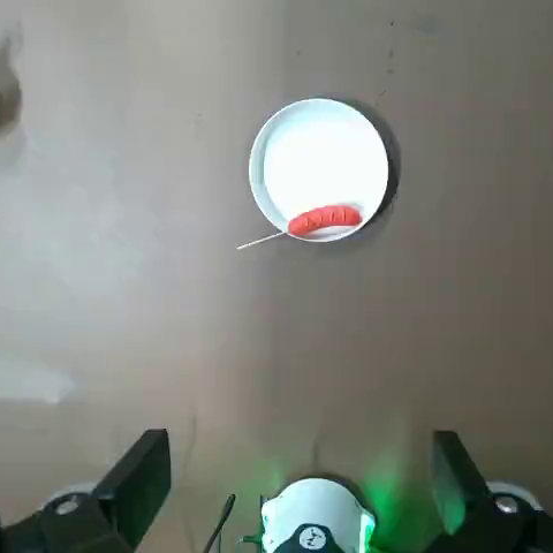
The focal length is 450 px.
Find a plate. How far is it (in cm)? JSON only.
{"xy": [318, 154], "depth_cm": 59.8}
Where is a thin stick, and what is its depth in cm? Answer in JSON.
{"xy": [277, 235], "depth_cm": 63.0}
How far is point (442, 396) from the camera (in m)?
0.674
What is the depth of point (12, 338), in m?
0.713
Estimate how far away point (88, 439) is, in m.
0.750
